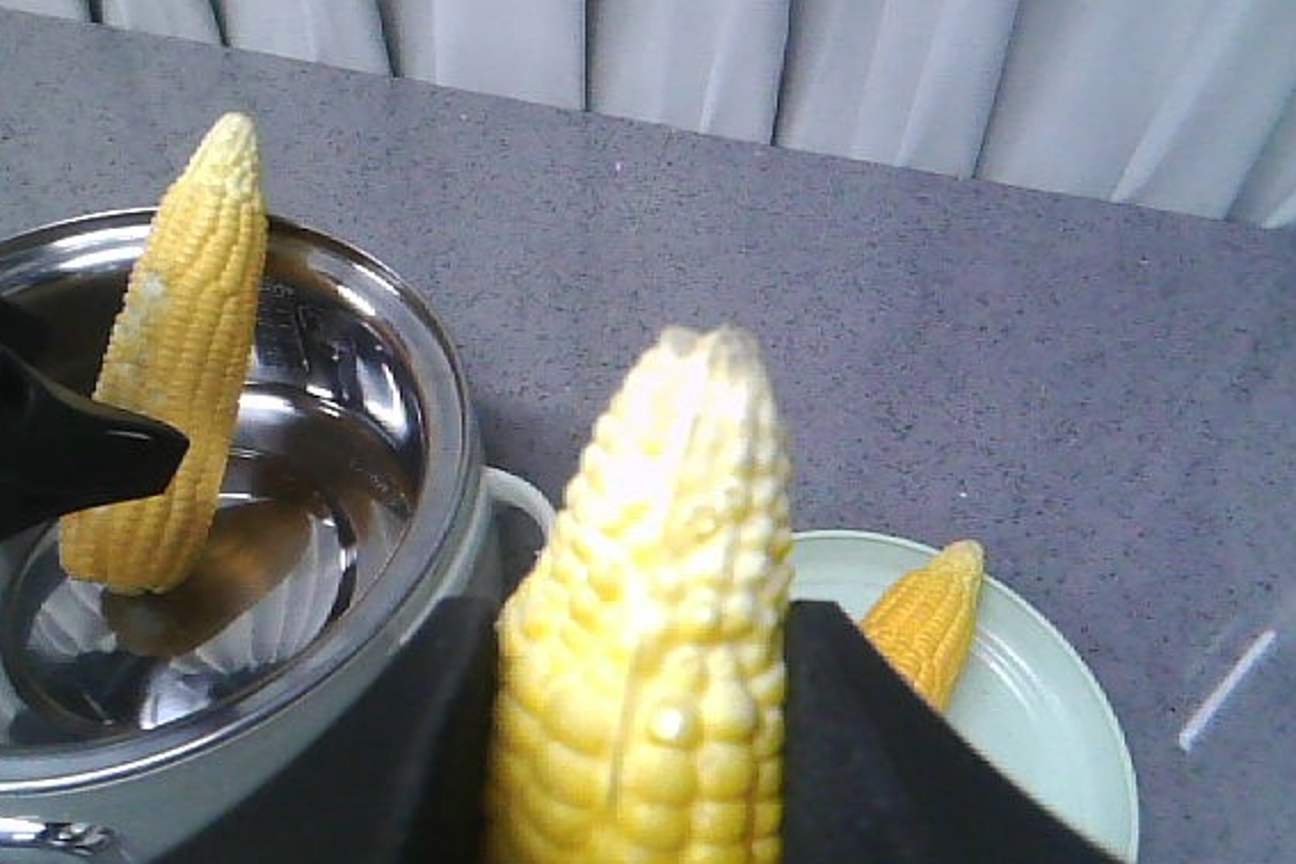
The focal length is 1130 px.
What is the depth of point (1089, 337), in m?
0.635
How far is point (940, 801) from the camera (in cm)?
7.9
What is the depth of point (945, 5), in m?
0.646
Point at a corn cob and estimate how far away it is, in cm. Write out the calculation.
Position in the image: (177, 355)
Opposite edges: (120, 589), (239, 115)
Size in pixels = sqrt((239 - 120)^2 + (589 - 115)^2) = 489 px
Real size: about 18.4 cm
Distance from the camera = focal length * real size / size in pixels = 1130 * 18.4 / 489 = 42.5 cm
